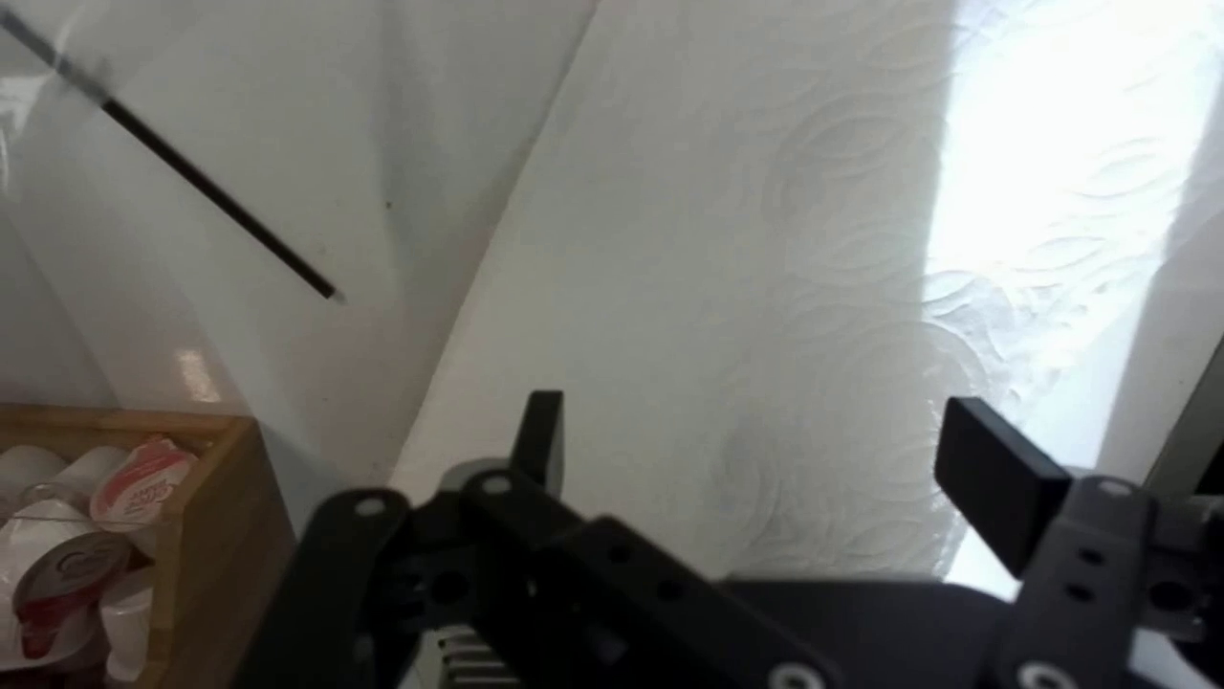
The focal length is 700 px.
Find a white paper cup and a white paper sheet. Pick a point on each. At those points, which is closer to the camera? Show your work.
White paper cup: at (32, 462), depth: about 26.8 cm
White paper sheet: at (839, 228), depth: about 21.4 cm
Depths: 21.4 < 26.8
Closer to the camera: white paper sheet
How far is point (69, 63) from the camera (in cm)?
20.4
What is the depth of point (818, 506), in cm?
27.8
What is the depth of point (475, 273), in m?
0.232
